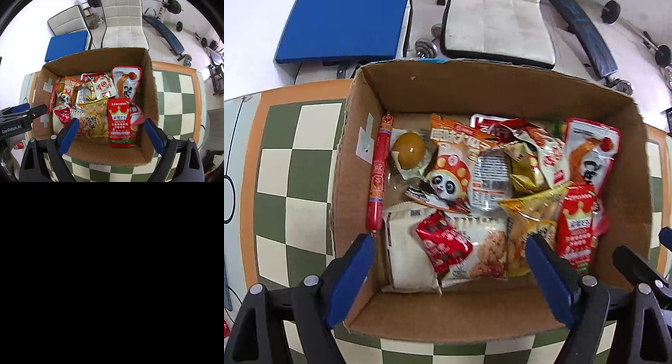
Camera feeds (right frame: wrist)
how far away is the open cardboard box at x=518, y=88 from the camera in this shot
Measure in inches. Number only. 8
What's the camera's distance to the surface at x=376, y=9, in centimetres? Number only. 54
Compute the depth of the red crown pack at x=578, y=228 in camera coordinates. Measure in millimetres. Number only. 230
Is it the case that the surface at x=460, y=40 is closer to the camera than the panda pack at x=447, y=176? no
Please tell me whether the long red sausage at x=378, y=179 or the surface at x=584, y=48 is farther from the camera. surface at x=584, y=48
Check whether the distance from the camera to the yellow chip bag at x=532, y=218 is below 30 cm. yes
